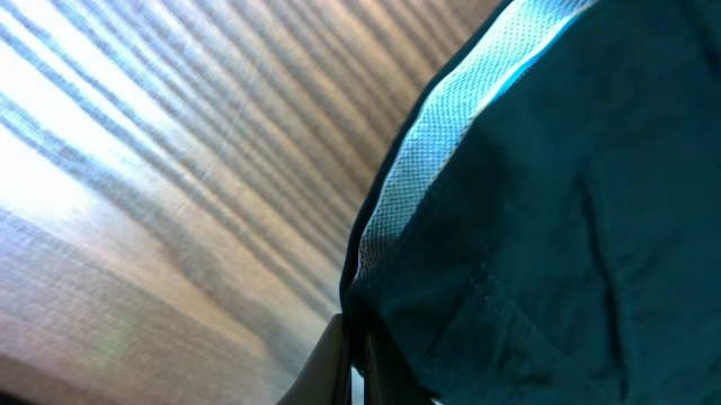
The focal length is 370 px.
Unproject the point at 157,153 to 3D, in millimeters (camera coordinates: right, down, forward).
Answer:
(-68, -17, 122)

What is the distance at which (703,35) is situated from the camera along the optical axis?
0.127 m

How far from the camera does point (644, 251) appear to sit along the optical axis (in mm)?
162

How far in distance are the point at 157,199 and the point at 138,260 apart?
0.027m

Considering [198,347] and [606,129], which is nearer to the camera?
[606,129]

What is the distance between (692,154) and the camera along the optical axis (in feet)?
0.476

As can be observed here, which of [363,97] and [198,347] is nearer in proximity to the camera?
[363,97]

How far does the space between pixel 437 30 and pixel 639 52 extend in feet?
0.237

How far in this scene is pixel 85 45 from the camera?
10.6 cm

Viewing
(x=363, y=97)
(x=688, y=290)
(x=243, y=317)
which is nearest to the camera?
(x=363, y=97)

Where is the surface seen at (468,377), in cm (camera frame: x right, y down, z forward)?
(5.2, 8.5, 17.6)

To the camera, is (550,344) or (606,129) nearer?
(606,129)

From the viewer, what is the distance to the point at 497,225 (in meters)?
0.145

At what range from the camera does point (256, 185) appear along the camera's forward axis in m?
0.130

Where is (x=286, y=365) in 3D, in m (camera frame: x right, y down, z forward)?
(-0.034, 0.075, 0.168)

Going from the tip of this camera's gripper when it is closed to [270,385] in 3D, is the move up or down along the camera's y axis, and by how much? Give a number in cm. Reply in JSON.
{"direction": "down", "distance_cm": 5.2}

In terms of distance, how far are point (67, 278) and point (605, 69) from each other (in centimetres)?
21.0

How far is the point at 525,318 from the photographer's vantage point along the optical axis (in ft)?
0.552

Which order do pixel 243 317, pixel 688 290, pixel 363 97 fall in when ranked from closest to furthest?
1. pixel 363 97
2. pixel 243 317
3. pixel 688 290

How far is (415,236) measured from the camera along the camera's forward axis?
0.139 metres

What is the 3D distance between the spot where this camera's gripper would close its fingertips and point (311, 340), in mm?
77

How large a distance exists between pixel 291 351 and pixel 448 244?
0.086 meters

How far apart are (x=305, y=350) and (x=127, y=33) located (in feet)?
0.453

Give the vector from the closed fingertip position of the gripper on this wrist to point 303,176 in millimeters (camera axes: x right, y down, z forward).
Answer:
(-20, -43, 36)

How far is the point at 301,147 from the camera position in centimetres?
12.7

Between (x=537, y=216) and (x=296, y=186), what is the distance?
0.314 ft

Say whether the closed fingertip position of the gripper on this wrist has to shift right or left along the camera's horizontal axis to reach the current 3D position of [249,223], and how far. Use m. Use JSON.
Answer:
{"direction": "left", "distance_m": 0.041}
